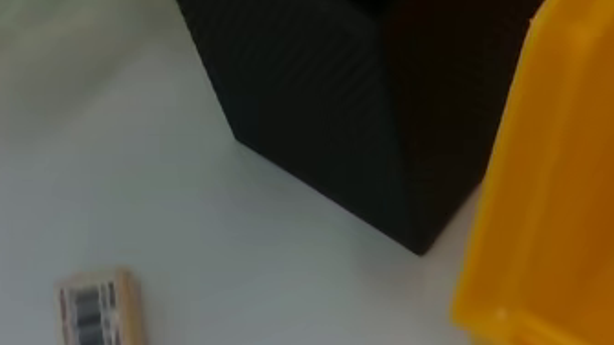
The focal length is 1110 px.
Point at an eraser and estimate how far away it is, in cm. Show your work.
Position in the image: (99, 305)
Edges: (62, 339), (143, 327)
Apparent size = sqrt((143 - 62)^2 + (339 - 327)^2) = 82 px
Physical size ≈ 2.2 cm
Depth = focal length * physical size / apparent size = 1110 * 2.2 / 82 = 29.8 cm
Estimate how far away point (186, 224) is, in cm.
32.4
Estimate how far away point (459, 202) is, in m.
0.307
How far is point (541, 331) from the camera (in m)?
0.230
